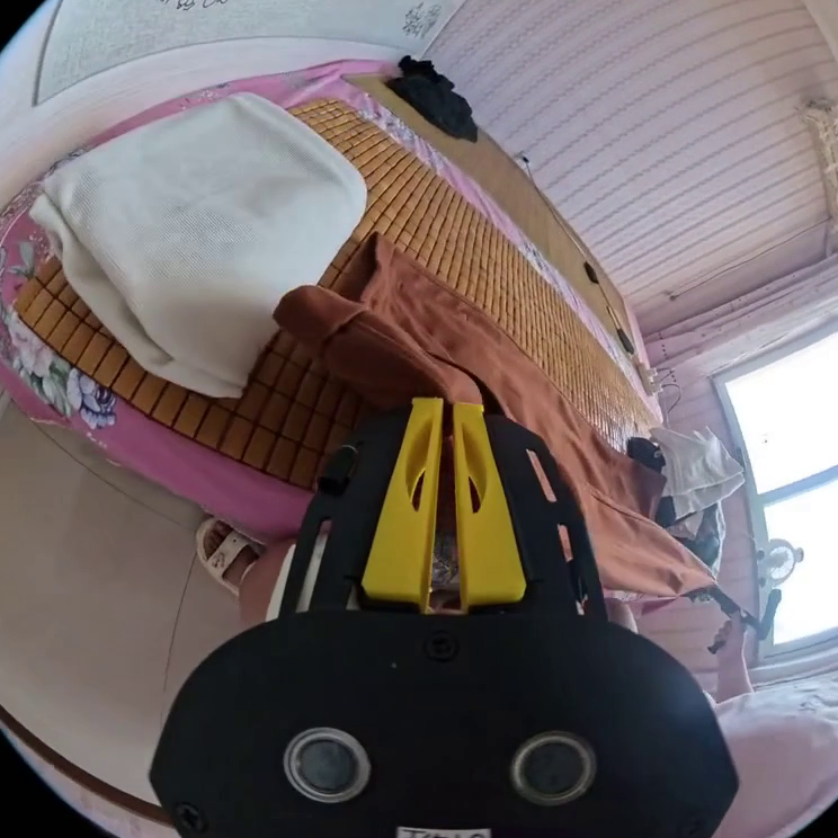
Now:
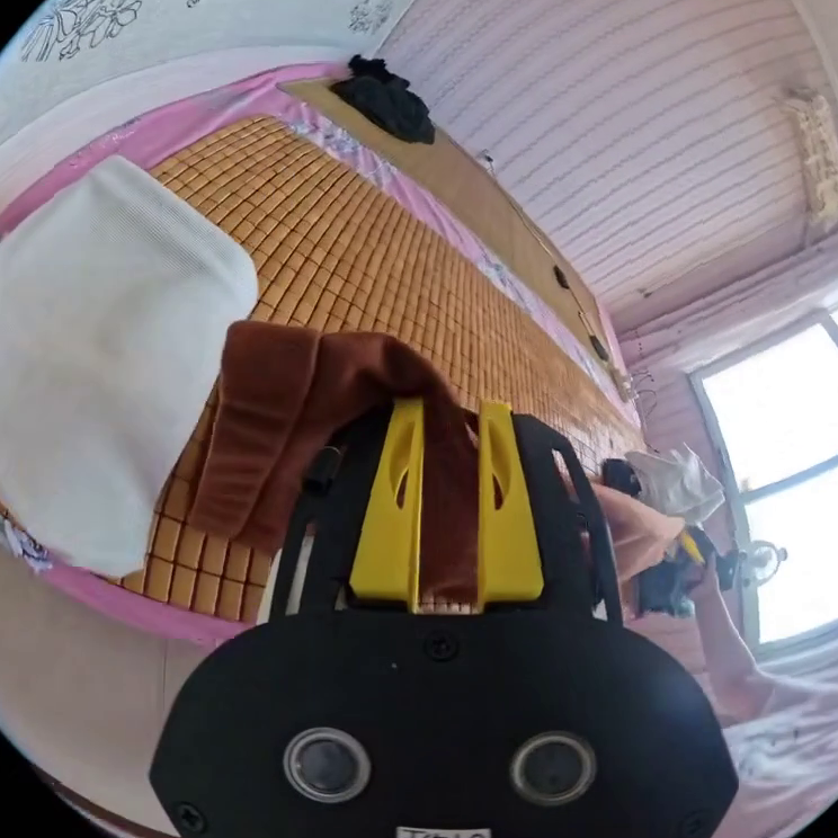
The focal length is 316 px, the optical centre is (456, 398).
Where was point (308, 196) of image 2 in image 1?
[379, 168]
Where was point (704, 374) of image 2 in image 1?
[726, 377]
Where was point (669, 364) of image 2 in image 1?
[692, 365]
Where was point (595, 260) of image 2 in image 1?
[623, 261]
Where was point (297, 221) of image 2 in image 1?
[373, 185]
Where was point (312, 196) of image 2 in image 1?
[382, 168]
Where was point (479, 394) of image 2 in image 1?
[521, 349]
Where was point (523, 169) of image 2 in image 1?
[557, 171]
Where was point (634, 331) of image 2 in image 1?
[659, 333]
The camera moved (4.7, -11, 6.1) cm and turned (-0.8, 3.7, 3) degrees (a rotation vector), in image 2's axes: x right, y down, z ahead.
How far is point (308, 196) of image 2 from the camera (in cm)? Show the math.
Match in image 1: (379, 168)
Lens distortion: too large to triangulate
Depth by eye ≈ 45.2 cm
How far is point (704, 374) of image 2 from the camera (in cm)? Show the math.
Match in image 1: (726, 377)
Lens distortion: too large to triangulate
Depth by eye ≈ 208.3 cm
